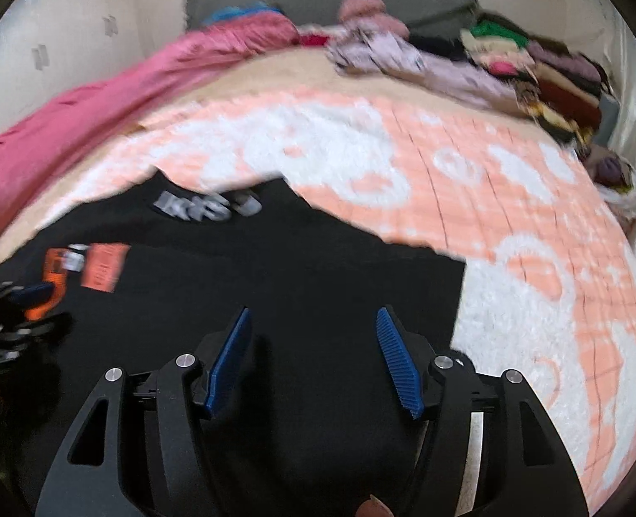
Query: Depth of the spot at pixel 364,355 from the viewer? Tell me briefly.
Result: Somewhere near 123mm.
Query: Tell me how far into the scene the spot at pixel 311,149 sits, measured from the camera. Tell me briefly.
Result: 272mm.
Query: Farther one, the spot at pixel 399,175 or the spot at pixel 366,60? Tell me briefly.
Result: Looks like the spot at pixel 366,60.
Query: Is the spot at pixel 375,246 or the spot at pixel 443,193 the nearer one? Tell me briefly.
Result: Going with the spot at pixel 375,246.
